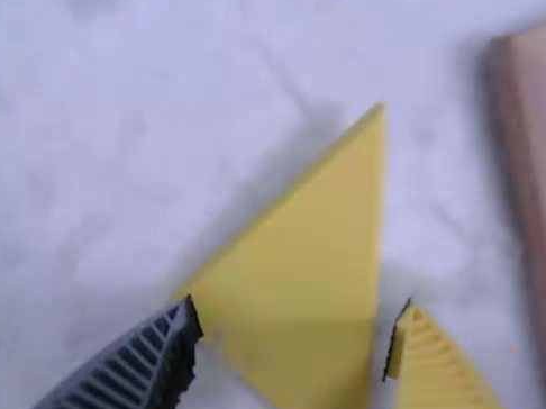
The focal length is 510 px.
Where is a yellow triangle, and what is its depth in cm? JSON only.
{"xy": [285, 297], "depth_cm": 11.8}
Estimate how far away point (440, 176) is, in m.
0.113
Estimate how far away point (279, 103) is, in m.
0.111
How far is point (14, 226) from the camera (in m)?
0.121
